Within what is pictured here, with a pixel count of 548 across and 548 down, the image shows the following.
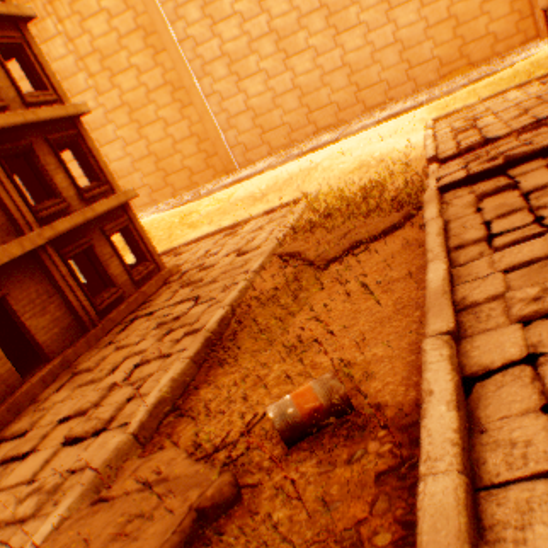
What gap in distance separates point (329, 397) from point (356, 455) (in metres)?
0.88

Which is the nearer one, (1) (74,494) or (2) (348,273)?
(1) (74,494)

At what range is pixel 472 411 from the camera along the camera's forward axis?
4914 mm

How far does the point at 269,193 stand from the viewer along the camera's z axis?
2911 cm

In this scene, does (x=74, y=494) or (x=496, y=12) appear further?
(x=496, y=12)

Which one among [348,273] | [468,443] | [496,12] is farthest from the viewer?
[496,12]

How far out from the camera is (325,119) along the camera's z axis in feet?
139

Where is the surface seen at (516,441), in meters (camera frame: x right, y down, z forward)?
(2.03, 1.40, 4.18)

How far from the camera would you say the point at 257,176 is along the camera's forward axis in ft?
113

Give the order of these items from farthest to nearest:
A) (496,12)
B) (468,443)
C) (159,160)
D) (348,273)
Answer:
(159,160) → (496,12) → (348,273) → (468,443)

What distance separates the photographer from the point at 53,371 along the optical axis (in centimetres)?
1496

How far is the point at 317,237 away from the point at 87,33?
36637 millimetres

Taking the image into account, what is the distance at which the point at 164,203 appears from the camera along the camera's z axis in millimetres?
45793

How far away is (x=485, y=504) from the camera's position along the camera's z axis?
3.76 meters

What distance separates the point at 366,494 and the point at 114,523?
3.03 meters

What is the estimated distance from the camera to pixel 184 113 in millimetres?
45100

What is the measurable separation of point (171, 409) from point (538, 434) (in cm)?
652

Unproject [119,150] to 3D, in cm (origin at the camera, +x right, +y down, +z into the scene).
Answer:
(-1186, -966, 4763)

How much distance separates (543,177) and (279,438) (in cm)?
765

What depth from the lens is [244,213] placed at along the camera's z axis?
93.9ft

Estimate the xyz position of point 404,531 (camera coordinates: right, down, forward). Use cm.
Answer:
(102, 202, 398)

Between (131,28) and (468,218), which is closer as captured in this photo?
(468,218)

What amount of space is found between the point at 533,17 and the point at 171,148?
93.4ft
